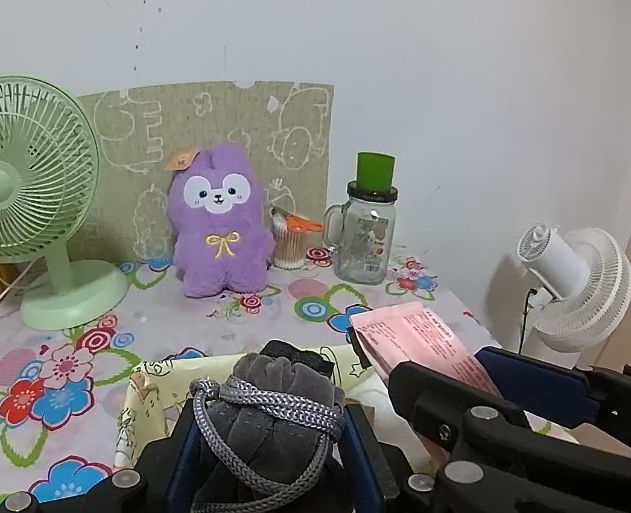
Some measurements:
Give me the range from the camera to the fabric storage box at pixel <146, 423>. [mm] 203 mm or so.
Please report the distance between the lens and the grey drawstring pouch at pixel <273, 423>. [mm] Roughly 92 mm from the viewpoint.
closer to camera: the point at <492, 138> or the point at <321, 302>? The point at <321, 302> is closest.
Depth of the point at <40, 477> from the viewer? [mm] Looks like 203 mm.
